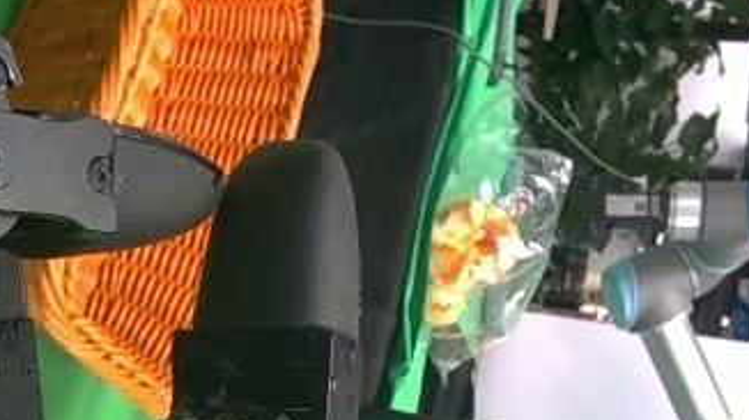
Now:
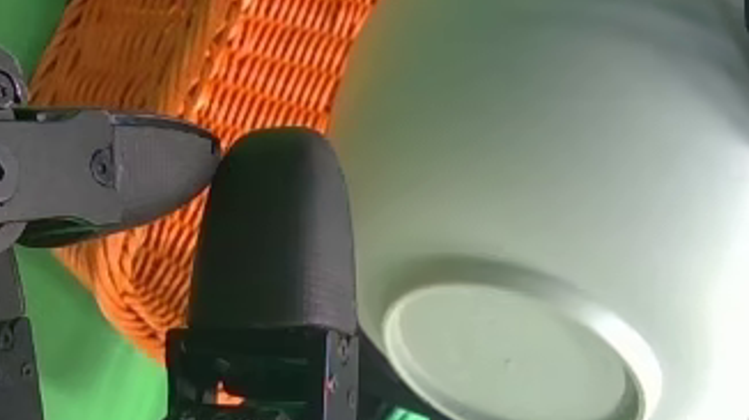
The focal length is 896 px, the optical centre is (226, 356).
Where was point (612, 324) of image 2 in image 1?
moved
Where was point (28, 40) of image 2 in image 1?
out of view
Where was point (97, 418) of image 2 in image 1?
out of view
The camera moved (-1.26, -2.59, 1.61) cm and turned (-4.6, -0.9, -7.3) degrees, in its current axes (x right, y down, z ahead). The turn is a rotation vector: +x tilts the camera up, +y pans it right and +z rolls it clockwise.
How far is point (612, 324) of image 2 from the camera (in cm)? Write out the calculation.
Match in image 1: it moved, so can't triangulate
Depth ≈ 24.6 cm
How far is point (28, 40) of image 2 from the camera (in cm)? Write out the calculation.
Match in image 1: out of view, so can't triangulate
Depth ≈ 35.1 cm
